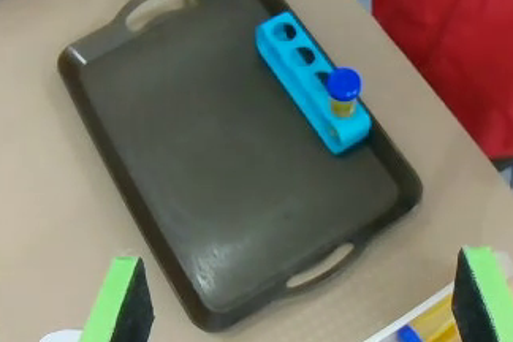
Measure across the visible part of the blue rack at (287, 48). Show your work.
True span ≈ 17.5 cm
Edge pixels: (268, 20), (357, 143)
Span in pixels = √((357 - 268)² + (143 - 20)²) = 152 px
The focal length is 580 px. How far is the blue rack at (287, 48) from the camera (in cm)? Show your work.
Depth = focal length × true span / span in pixels = 580 × 17.5 / 152 = 66.8 cm
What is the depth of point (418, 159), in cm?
65.4
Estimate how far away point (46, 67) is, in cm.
69.7
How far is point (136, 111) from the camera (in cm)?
66.8
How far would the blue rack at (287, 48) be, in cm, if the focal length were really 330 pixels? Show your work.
Depth = focal length × true span / span in pixels = 330 × 17.5 / 152 = 38.0 cm
